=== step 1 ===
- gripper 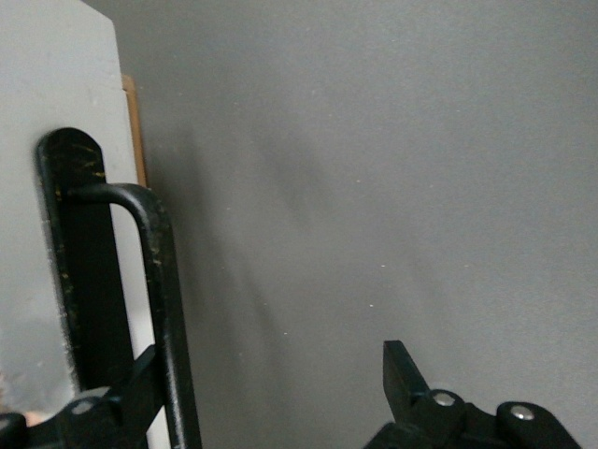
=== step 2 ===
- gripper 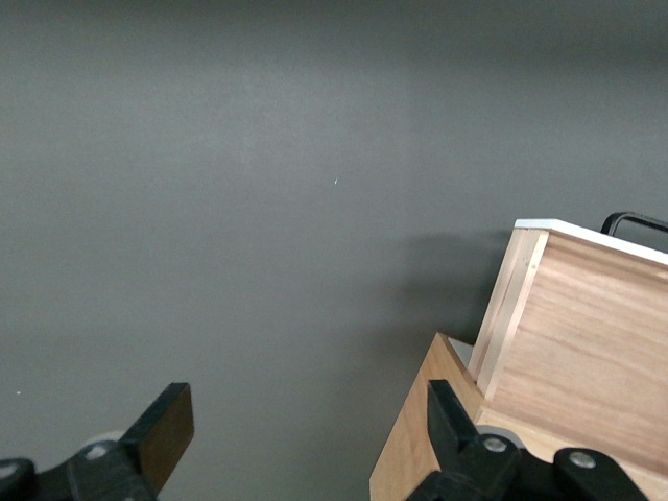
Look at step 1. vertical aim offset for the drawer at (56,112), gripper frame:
Up 11.1 cm.
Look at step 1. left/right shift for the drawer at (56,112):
Left 9.2 cm.
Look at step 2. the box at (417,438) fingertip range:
38.7 cm.
